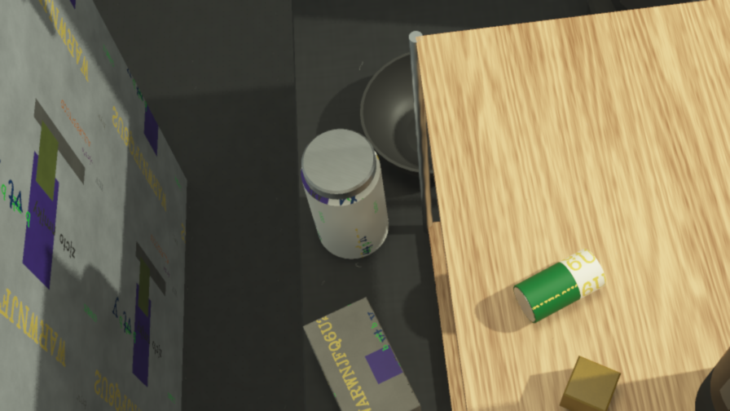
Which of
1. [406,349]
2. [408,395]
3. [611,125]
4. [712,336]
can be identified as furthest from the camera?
[406,349]

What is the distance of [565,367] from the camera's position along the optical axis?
1.944ft

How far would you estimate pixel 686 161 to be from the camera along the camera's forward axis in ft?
2.12

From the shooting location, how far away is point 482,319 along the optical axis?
0.61m

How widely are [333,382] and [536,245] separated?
300mm

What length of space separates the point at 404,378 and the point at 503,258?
26.5cm

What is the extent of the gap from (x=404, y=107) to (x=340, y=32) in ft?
0.43

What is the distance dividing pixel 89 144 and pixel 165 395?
0.45 meters

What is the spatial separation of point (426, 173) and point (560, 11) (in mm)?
337

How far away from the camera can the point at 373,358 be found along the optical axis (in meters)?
0.87

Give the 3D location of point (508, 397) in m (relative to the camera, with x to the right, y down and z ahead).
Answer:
(0.086, 0.114, 0.587)

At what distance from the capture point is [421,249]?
0.99 metres

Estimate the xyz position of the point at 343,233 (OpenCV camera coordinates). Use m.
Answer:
(-0.021, 0.027, 0.935)

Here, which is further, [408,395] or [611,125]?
[408,395]

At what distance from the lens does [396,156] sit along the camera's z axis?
1.03 metres

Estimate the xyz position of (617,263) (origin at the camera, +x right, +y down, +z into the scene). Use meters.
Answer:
(0.159, 0.037, 0.619)

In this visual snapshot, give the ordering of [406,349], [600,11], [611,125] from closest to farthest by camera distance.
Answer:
[611,125] → [406,349] → [600,11]

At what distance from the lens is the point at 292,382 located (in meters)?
1.58

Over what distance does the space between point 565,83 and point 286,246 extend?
1.06 meters

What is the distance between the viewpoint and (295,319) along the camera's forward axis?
64.28 inches

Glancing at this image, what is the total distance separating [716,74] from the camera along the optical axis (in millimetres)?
674

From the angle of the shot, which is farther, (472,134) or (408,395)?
(408,395)
